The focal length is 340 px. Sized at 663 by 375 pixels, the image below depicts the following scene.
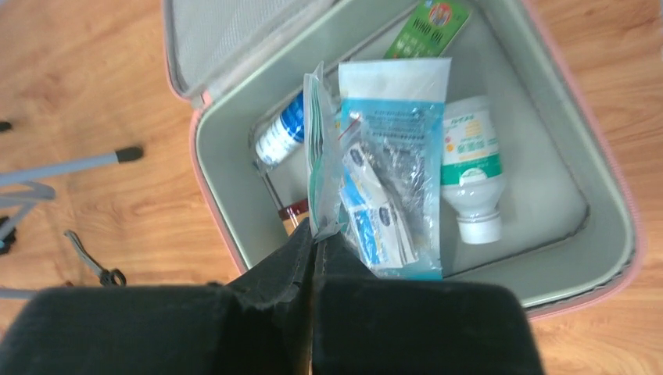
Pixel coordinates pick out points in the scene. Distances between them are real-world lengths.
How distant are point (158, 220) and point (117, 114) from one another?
0.491 ft

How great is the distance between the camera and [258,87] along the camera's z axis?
0.864 feet

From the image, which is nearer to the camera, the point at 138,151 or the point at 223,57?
the point at 223,57

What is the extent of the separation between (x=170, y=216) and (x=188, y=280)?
3.36 inches

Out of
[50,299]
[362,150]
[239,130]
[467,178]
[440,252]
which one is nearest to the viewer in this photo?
[50,299]

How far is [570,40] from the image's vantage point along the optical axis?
229 millimetres

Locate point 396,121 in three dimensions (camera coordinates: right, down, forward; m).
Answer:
(0.048, -0.045, 0.234)

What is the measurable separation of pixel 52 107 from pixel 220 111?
39.4 cm

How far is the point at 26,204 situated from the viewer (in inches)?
17.83

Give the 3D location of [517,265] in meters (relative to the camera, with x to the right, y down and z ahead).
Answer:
(0.140, 0.059, 0.245)

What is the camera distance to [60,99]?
1.584 feet

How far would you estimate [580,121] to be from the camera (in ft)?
0.551

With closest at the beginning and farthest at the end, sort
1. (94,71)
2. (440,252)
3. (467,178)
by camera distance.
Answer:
1. (467,178)
2. (440,252)
3. (94,71)

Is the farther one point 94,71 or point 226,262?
point 94,71

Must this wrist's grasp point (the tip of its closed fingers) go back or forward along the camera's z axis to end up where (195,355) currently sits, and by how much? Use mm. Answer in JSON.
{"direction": "back", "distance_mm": 118}

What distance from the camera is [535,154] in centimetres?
24.1

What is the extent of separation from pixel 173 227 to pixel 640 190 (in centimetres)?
45.8

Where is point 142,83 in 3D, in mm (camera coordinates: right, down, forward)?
(-227, -125, 408)

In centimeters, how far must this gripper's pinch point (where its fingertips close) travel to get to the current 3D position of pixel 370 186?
11.4

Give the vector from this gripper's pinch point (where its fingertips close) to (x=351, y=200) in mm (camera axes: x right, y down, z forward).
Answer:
(25, -6, 129)

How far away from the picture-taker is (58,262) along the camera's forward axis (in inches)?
21.88

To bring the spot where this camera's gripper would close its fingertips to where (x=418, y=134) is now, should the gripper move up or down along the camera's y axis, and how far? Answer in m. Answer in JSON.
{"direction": "up", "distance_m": 0.053}

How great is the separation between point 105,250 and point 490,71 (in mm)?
545

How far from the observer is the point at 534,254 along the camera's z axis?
0.247 m

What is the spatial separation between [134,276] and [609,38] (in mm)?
575

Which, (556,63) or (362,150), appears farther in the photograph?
(362,150)

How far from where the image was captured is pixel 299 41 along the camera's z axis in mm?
227
